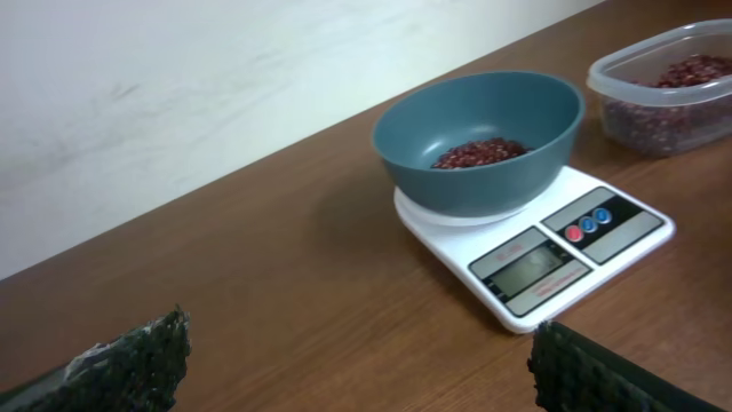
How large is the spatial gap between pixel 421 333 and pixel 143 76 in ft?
1.63

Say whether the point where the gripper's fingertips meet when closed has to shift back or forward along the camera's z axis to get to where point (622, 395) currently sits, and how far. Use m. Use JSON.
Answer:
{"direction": "back", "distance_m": 0.029}

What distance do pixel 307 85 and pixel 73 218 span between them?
0.41 meters

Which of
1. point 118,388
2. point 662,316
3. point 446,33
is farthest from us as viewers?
point 446,33

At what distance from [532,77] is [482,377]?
0.848ft

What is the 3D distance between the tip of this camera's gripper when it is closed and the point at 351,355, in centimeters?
20.1

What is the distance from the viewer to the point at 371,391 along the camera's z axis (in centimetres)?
25.3

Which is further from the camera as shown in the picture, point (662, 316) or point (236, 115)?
point (236, 115)

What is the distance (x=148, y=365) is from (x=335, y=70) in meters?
0.59

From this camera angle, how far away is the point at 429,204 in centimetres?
29.8

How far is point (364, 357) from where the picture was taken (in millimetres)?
276

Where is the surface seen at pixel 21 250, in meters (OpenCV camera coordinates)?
(-0.508, 0.063, 0.540)

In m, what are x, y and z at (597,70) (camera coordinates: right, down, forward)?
(0.232, -0.137, 0.370)

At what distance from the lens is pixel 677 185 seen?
31.9cm

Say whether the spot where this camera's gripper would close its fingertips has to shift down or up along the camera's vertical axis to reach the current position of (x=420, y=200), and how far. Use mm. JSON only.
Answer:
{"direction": "up", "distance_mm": 39}

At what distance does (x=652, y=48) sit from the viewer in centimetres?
38.4

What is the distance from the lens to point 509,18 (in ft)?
2.28

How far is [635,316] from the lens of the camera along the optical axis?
24.3 cm

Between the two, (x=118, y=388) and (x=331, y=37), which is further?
(x=331, y=37)

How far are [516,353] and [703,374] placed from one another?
0.322 ft

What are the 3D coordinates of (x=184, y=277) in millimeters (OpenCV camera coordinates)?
(-206, 80, 419)

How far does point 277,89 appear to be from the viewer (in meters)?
0.58

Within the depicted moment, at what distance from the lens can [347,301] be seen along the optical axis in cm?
32.3

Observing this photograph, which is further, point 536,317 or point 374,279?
point 374,279

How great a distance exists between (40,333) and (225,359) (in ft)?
0.88

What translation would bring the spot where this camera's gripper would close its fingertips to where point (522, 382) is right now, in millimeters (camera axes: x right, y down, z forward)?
(98, 76, 135)

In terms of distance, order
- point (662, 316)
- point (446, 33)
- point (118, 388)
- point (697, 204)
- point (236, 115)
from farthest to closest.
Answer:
point (446, 33), point (236, 115), point (697, 204), point (662, 316), point (118, 388)
